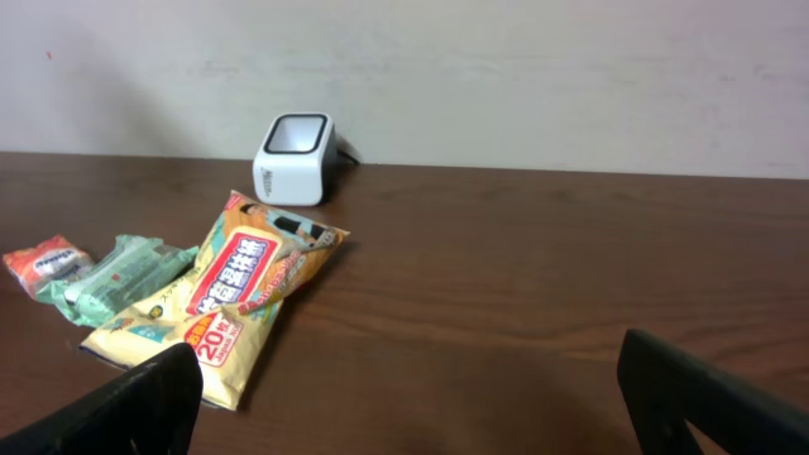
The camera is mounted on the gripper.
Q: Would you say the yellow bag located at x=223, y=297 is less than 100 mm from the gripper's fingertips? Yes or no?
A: no
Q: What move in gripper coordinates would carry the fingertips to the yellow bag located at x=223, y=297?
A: 136 mm left, 107 mm down and 187 mm forward
